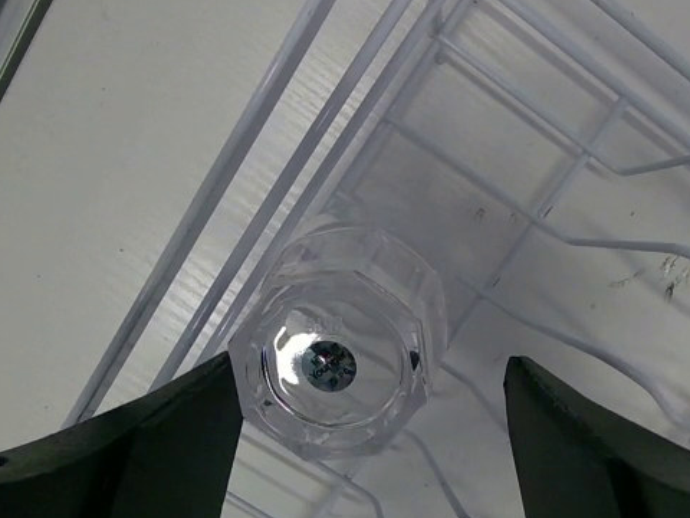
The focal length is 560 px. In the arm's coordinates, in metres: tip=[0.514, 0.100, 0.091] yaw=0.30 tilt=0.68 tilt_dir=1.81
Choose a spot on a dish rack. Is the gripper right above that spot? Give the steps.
Dish rack: pixel (615, 166)
Spot straight below the gripper: (375, 365)
Gap right in the image ≈ 0.091 m
Gap up in the image ≈ 0.054 m
Image right, in the arm's axes = (cos(yaw), sin(yaw)) = (cos(0.30), sin(0.30)) = (0.955, 0.296)
Image up, in the arm's axes = (-sin(yaw), cos(yaw)) = (-0.296, 0.955)
Move = gap right * image right + gap up * image up = 0.091 * (0.955, 0.296) + 0.054 * (-0.296, 0.955) = (0.071, 0.079) m
Target = tip + move = (0.514, 0.100) + (0.071, 0.079) = (0.585, 0.179) m
Distance to move = sqrt(0.071^2 + 0.079^2) = 0.106 m
Lined up (within 0.02 m)? 0.106 >= 0.02, so no
